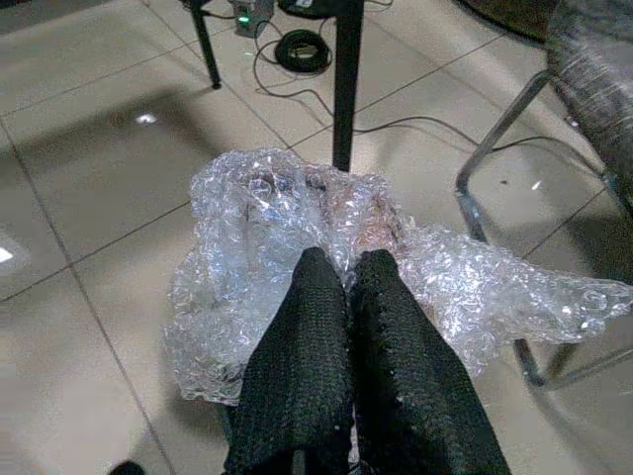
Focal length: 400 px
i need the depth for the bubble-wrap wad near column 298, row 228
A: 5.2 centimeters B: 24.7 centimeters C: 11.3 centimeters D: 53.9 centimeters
C

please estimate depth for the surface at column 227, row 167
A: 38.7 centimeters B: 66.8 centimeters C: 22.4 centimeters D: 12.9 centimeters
D

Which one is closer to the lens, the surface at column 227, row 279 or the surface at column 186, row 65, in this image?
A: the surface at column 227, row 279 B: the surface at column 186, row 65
A

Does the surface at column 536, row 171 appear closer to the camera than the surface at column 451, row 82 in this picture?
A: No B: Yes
B

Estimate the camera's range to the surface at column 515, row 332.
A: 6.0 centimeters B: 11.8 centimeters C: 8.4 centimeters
B

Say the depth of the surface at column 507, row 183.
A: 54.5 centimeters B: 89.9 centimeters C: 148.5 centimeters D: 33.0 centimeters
B

